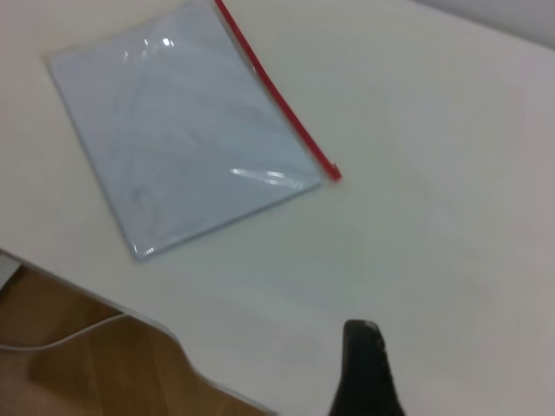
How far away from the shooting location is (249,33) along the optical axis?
69.6cm

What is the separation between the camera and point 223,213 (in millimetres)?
550

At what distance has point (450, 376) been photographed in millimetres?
478

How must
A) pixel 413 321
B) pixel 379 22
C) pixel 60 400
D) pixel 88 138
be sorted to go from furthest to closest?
pixel 60 400, pixel 379 22, pixel 88 138, pixel 413 321

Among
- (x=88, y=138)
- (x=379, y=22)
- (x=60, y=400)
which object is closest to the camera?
(x=88, y=138)

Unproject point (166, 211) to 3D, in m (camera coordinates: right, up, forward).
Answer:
(-0.110, 0.002, 0.548)

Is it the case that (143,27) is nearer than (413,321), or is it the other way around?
(413,321)

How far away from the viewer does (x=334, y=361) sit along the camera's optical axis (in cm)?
47.8

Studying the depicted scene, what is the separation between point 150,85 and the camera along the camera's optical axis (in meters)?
0.64

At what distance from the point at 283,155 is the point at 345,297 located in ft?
0.59

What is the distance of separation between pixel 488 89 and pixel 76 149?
0.50 metres

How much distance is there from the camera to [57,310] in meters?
1.30

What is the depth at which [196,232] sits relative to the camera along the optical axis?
1.761 feet

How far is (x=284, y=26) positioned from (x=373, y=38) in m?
0.12

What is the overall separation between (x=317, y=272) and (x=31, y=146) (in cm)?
34.0

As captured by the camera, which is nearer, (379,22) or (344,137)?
(344,137)

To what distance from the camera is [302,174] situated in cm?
58.3

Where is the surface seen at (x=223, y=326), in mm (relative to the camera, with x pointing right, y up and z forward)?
(-46, -105, 488)

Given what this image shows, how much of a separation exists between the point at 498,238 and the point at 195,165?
13.03 inches

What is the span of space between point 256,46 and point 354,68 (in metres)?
0.13

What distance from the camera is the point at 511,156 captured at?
615mm

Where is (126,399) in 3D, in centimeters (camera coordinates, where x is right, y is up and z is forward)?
(-33.0, -42.2, 120.0)
